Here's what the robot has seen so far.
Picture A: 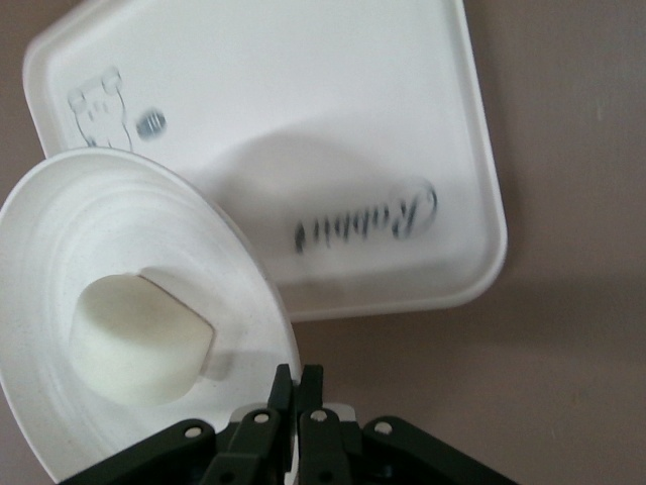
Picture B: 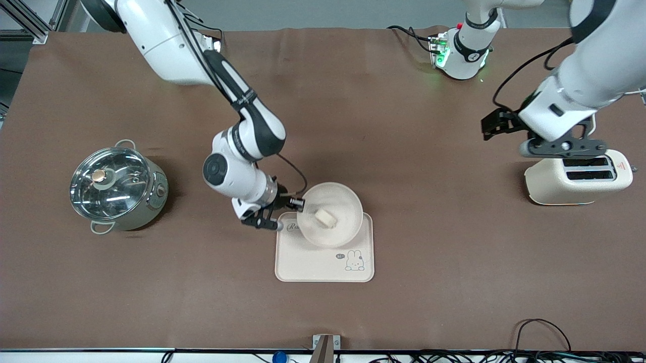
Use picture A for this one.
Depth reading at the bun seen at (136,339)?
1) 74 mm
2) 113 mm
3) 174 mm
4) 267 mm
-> 3
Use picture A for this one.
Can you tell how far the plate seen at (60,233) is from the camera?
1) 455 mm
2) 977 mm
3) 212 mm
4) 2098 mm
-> 3
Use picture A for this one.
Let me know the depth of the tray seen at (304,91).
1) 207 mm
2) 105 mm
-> 1
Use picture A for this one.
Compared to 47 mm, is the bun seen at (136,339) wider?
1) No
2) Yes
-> 2
